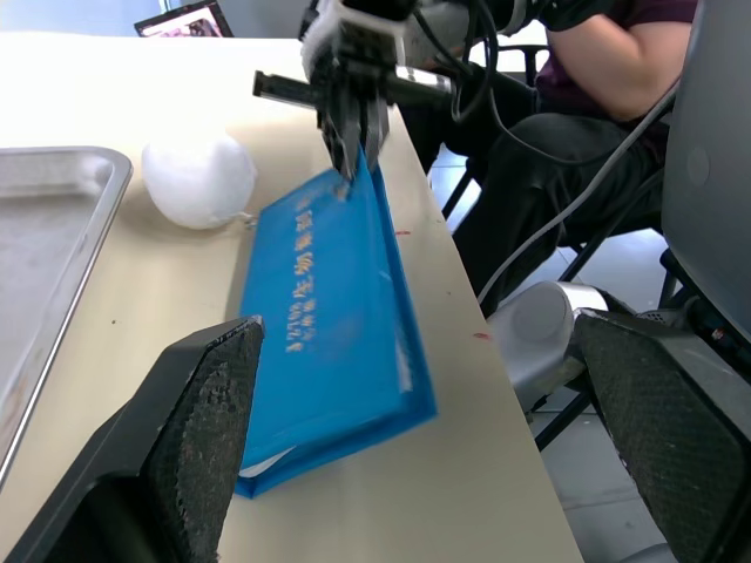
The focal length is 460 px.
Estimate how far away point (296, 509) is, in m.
0.169
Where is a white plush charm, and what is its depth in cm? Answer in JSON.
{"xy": [200, 176], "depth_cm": 27.5}
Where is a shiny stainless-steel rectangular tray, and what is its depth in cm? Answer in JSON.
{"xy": [61, 194], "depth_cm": 31.3}
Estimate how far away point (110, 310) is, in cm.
23.3
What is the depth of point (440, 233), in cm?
30.0
